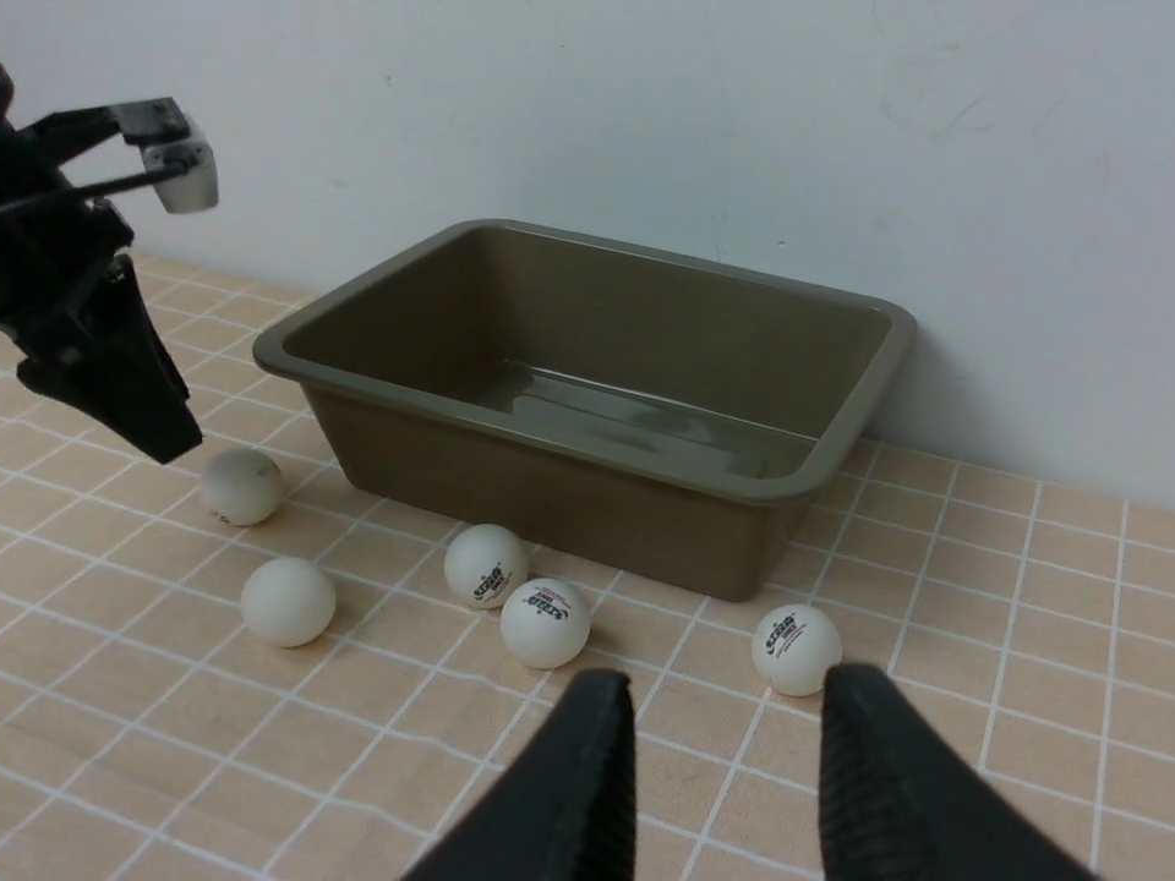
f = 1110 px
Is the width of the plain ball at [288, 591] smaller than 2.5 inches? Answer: yep
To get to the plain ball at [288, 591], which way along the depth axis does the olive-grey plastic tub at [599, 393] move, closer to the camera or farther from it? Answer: closer
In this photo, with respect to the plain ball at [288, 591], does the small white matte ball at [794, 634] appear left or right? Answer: right
